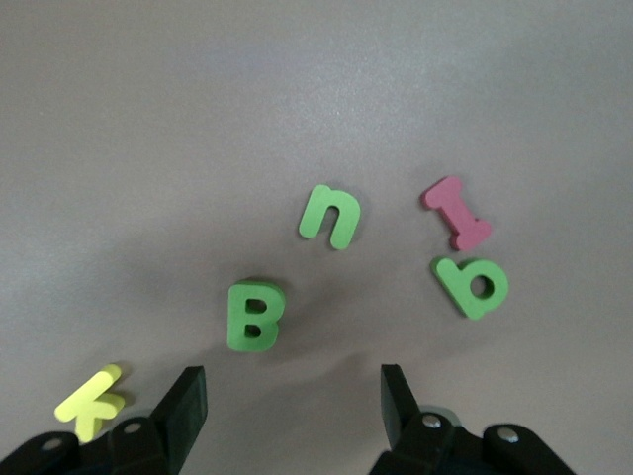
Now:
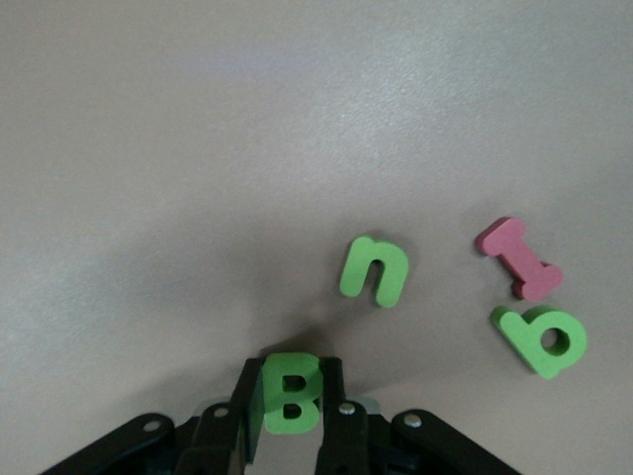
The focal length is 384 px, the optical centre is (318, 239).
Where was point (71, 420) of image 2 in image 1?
[44, 345]
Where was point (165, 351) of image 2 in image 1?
[138, 283]
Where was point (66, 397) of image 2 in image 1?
[40, 323]
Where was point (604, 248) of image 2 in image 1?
[528, 210]
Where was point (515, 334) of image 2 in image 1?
[449, 279]
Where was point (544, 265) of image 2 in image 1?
[476, 220]
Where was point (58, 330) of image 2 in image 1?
[36, 259]
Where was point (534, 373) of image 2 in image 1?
[463, 315]
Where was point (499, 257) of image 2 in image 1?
[439, 211]
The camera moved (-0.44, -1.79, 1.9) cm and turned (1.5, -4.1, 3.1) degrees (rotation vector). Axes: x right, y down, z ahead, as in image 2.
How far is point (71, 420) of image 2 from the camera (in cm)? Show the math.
Match in image 1: (44, 345)
Lens distortion: small
With the camera's turn undone = (44, 345) rotated by (-1.5, 4.1, -3.1) degrees = (88, 364)
Disparity in y = 364 - 420 = -56 px
Pixels from centre = 364 - 239 = 125 px
Depth = (focal length * move down - pixels from centre * move ahead) / disparity = (384 * (-1.79) - 125 * 1.9) / (-56) = (-687.36 - 237.5) / (-56) = -924.86 / (-56) = 16.5 cm
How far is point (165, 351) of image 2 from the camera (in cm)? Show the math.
Match in image 1: (138, 283)
Lens distortion: small
With the camera's turn undone = (138, 283) rotated by (-1.5, 4.1, -3.1) degrees = (173, 300)
Disparity in y = 300 - 351 = -51 px
Pixels from centre = 300 - 239 = 61 px
Depth = (focal length * move down - pixels from centre * move ahead) / disparity = (384 * (-1.79) - 61 * 1.9) / (-51) = (-687.36 - 115.9) / (-51) = -803.26 / (-51) = 15.8 cm
